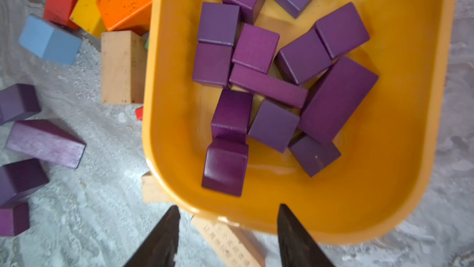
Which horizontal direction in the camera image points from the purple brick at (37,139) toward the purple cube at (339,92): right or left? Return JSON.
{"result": "right"}
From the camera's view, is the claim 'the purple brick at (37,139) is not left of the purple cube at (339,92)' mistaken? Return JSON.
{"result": "yes"}
